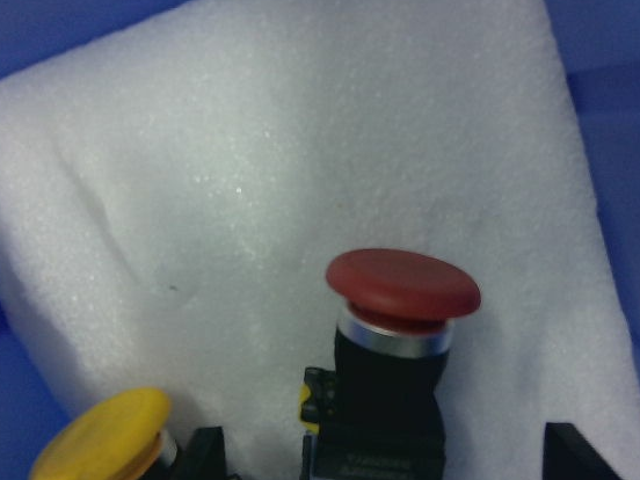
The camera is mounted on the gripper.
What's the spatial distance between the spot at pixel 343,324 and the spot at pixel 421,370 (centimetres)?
Around 2.2 centimetres
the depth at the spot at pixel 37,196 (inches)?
Around 5.9 inches
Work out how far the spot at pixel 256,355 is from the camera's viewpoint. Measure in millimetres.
Around 159 millimetres
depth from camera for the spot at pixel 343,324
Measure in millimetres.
Around 134 millimetres
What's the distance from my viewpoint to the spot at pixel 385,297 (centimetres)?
Around 12.4 centimetres
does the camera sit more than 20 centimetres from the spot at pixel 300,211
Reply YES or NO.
NO
